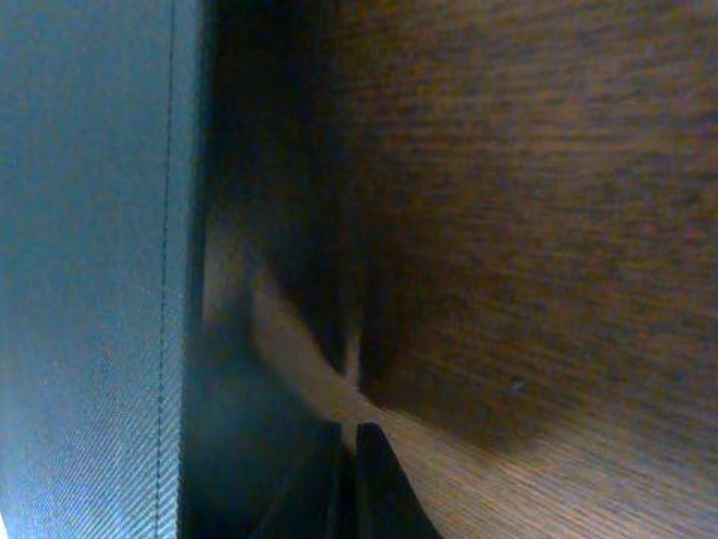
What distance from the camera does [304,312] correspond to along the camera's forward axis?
105mm

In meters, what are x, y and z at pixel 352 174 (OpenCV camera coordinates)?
(-0.001, -0.015, 0.075)

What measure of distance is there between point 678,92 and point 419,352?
0.186 ft

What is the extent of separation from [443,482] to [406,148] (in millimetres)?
76

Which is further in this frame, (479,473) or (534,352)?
(479,473)

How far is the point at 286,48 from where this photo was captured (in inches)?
2.82

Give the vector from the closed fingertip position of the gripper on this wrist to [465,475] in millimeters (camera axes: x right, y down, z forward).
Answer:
(24, 7, 3)

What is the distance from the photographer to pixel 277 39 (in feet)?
0.237

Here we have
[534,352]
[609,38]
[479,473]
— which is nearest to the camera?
[609,38]

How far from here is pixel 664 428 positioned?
0.060m

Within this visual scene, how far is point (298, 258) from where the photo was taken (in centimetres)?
9.5

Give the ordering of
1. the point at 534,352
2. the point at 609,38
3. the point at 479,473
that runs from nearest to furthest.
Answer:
1. the point at 609,38
2. the point at 534,352
3. the point at 479,473

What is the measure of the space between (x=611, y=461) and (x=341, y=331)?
53 millimetres

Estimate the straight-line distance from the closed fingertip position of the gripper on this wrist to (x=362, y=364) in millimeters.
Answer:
17

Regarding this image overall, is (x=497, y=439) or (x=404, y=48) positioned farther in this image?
(x=497, y=439)

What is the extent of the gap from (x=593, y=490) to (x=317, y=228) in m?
0.061

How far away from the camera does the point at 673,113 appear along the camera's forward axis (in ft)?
0.145

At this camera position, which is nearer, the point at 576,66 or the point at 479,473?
the point at 576,66

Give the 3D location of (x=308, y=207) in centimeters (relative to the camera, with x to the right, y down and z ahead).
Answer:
(-0.9, -1.1, 8.5)

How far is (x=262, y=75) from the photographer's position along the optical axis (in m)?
0.077

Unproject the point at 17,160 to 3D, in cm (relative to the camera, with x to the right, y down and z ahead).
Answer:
(-9.7, -3.1, 13.4)

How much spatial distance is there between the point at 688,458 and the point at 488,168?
4.3 centimetres

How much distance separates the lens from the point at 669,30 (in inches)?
1.64

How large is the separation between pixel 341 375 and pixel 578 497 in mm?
53

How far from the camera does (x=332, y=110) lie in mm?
71
